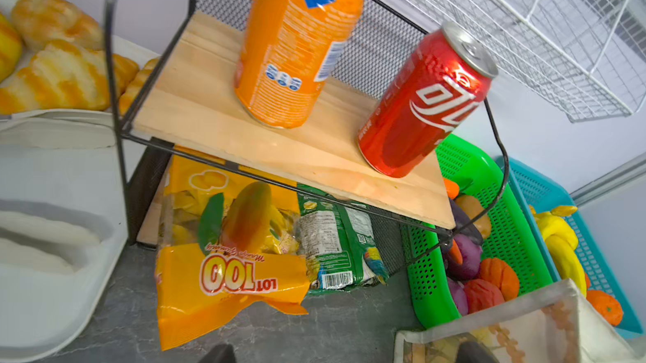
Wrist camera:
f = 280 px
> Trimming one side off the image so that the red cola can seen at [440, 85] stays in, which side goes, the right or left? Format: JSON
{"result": "left"}
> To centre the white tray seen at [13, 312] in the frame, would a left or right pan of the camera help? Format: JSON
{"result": "left"}
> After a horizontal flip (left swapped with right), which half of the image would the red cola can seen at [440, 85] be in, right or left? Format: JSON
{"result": "left"}
